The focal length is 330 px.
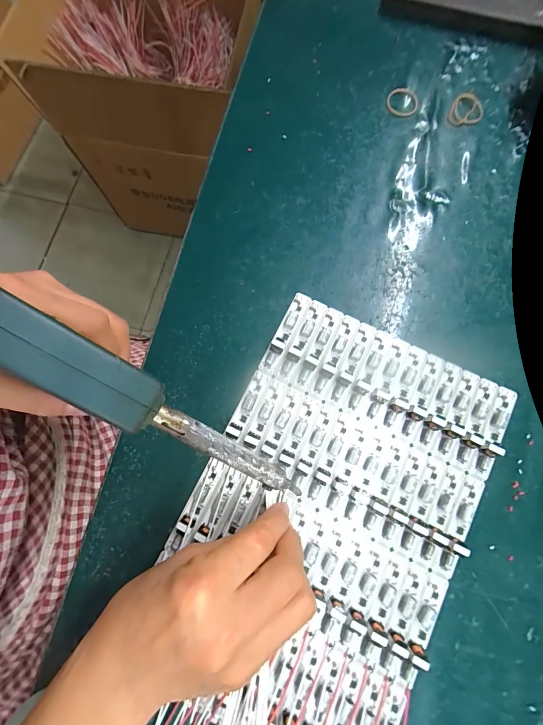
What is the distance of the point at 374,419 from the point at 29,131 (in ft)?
4.631

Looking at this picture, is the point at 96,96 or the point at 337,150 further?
the point at 96,96

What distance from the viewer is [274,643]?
16.9 cm

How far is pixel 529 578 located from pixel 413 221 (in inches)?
11.50

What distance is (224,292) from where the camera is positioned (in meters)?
0.283

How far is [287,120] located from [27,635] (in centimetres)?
50.5

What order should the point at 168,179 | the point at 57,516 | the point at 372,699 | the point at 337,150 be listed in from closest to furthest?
the point at 372,699
the point at 57,516
the point at 337,150
the point at 168,179

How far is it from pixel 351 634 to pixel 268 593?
10.0 centimetres

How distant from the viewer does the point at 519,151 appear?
303 mm

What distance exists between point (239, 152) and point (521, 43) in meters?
0.290

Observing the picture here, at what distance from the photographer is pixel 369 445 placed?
252 mm

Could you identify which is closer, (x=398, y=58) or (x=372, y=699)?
(x=372, y=699)

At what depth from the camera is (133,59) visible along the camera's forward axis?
2.653 feet

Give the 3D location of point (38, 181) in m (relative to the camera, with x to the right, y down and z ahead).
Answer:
(-0.834, -0.647, 1.166)

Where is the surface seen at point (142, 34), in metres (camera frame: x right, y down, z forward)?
(-0.297, -0.753, 0.747)

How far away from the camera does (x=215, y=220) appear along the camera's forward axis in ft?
0.972

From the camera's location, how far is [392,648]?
8.43 inches

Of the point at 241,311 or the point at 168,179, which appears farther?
the point at 168,179

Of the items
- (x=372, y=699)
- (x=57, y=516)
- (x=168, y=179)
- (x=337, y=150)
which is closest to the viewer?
(x=372, y=699)

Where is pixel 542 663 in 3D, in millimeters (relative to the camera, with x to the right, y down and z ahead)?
(184, 205, 221)

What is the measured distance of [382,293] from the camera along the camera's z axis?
279 millimetres

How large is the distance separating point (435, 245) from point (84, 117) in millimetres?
761

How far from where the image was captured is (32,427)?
27.1cm
